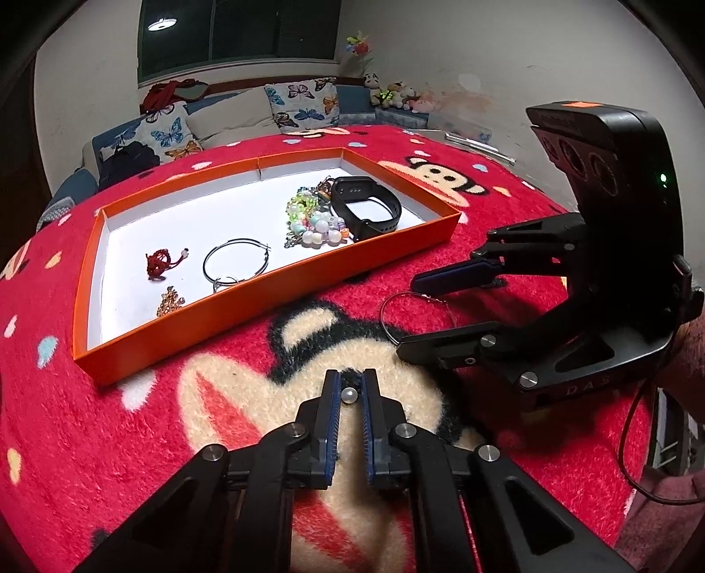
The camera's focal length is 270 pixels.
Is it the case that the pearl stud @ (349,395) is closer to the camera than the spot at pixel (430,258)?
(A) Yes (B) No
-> A
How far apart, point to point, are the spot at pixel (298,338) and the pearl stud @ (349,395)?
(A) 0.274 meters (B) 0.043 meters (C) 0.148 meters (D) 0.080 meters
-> B
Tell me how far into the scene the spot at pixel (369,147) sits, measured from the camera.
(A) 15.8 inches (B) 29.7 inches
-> A
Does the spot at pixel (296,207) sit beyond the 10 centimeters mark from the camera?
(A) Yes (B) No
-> A
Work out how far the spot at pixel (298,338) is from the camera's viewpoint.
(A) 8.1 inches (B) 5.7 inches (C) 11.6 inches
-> B
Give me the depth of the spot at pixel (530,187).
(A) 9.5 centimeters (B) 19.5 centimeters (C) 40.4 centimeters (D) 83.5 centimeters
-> C
